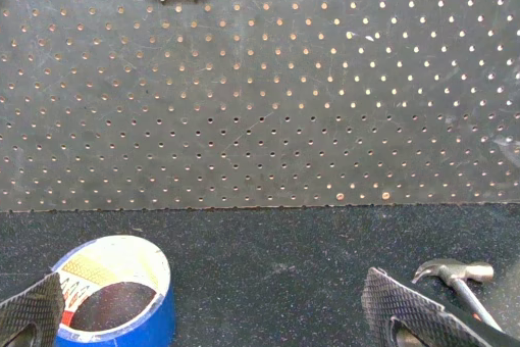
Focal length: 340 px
### In the image, should the tape roll at (114, 270) move up or down to reach the pegboard at (89, 97)? Return JSON.
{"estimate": "up"}

### left or right: gripper position relative to the pegboard at (89, 97) in the image? Return JSON.
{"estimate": "right"}

### The gripper should line up with the tape roll at (114, 270); which way should it move sideways? Return JSON.
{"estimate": "left"}

